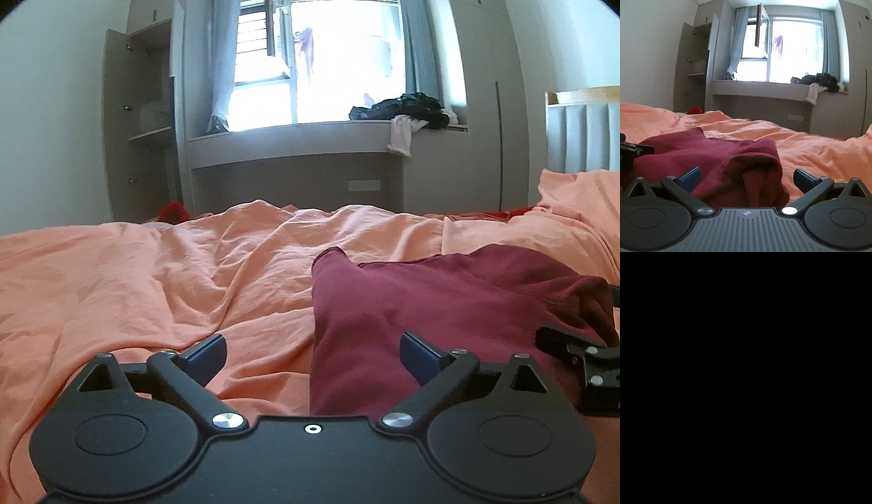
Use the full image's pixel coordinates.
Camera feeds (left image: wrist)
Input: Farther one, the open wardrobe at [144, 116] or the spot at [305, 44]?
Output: spot at [305, 44]
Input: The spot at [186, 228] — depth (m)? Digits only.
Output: 0.711
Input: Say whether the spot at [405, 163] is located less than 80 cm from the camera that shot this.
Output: No.
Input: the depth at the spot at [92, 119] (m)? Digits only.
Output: 1.260
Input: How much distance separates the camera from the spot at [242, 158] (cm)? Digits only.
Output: 169.0
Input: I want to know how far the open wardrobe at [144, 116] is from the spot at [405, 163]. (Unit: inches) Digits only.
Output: 75.6
